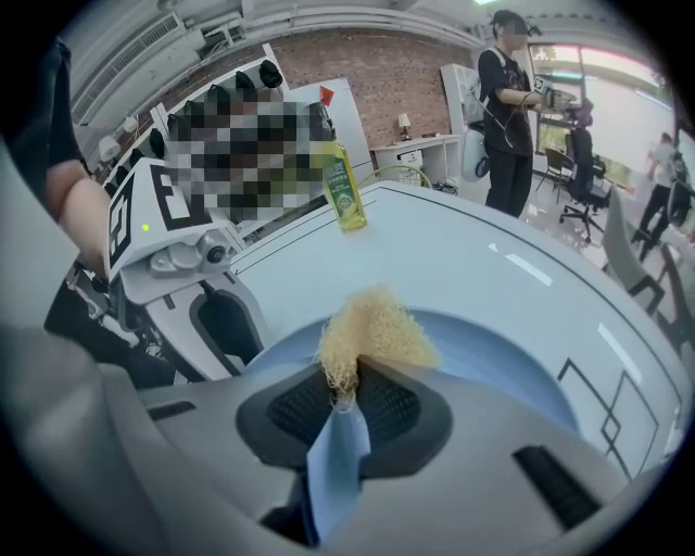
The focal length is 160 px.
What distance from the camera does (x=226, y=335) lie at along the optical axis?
5.32 inches

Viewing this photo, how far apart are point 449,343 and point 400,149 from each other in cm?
211.8

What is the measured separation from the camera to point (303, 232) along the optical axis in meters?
0.360

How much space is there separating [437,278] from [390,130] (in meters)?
2.722

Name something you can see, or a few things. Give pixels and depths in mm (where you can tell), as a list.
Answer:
- sponge (375, 326)
- desk (467, 261): 168 mm

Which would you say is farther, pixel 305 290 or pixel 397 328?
pixel 305 290

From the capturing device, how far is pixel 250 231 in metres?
1.471

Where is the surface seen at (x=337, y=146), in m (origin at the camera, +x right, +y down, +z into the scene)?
(-0.012, -0.185, 0.197)

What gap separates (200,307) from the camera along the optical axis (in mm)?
105

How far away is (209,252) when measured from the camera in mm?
111

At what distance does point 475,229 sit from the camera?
196 millimetres

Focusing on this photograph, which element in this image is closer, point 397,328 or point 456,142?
point 397,328

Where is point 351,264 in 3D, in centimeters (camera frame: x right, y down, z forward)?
(0.8, -1.7, 23.0)

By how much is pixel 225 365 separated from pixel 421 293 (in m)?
0.186

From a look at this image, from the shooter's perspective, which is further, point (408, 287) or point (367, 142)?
point (367, 142)

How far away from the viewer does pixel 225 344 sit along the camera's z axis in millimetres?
133

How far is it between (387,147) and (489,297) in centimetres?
230.2

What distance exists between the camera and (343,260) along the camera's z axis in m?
0.242
